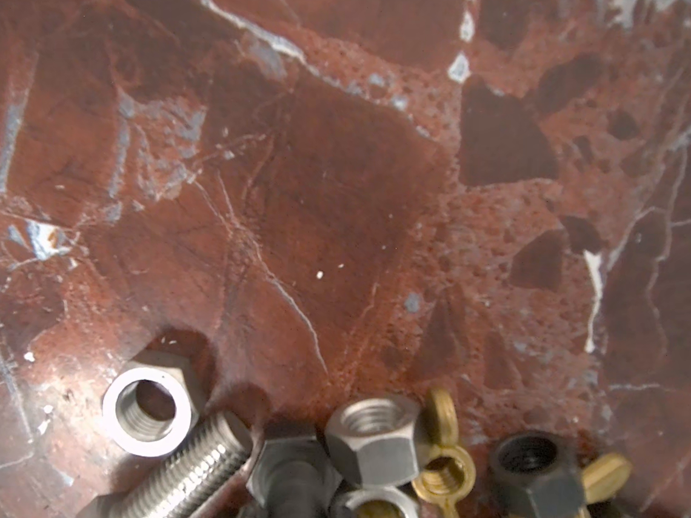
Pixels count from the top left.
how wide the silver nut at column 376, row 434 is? 2.4 centimeters.
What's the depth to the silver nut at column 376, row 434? 9.8 centimeters.
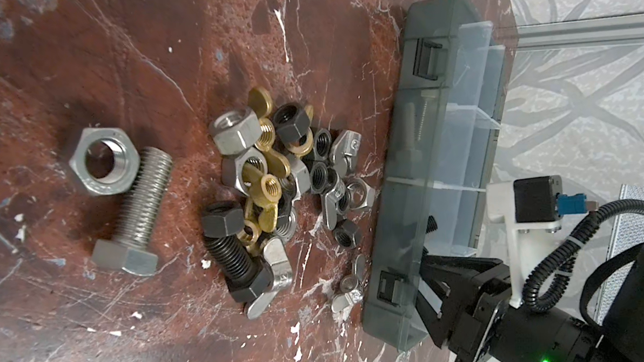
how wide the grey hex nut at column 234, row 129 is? 2.4 centimeters.
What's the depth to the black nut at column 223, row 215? 17.9 centimeters.
